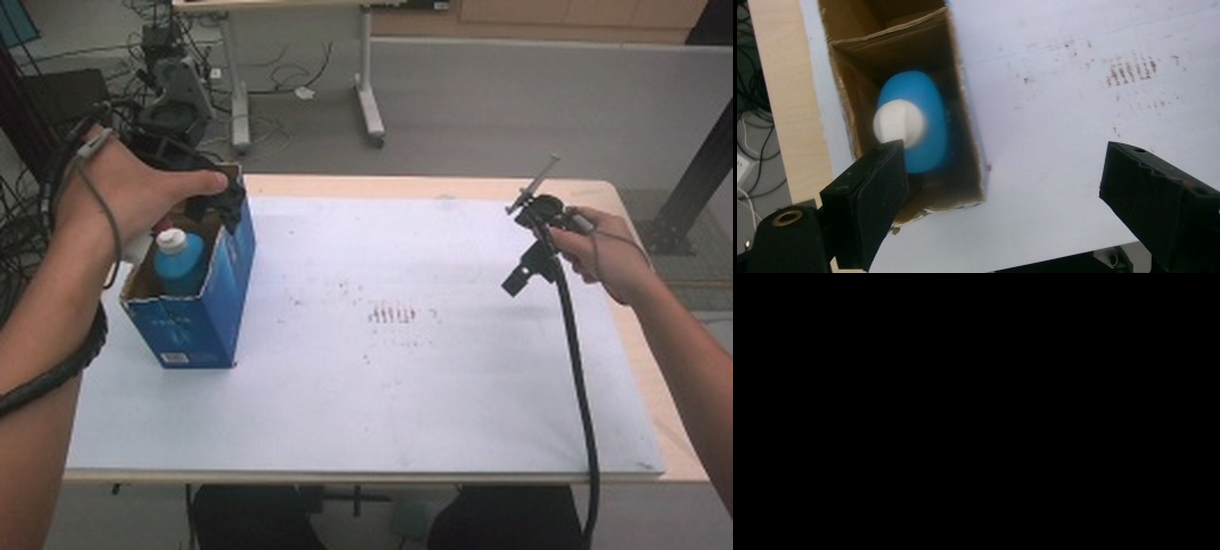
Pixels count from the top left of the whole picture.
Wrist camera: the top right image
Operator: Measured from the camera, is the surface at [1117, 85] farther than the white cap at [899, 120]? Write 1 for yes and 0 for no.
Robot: 1
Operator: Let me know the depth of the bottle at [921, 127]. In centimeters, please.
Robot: Roughly 16.3cm from the viewpoint.
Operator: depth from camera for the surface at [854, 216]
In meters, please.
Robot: Looks like 0.064m.
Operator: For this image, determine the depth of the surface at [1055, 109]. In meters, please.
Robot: Approximately 0.352m.
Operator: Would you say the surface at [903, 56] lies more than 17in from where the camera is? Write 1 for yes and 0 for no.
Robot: 0
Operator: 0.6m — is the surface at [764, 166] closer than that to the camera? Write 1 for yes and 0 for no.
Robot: 0
